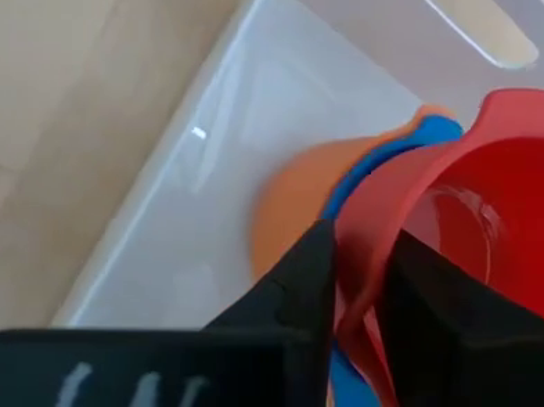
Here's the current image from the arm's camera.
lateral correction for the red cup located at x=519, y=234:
Right
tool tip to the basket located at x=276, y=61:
9.4 centimetres
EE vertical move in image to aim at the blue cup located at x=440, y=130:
Up
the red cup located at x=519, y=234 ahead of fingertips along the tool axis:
2.2 centimetres
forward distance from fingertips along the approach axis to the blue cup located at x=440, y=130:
3.4 centimetres
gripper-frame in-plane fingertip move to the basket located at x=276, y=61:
Left by 2.2 centimetres / up by 3.0 centimetres
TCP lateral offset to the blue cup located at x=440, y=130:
Right by 3.0 centimetres
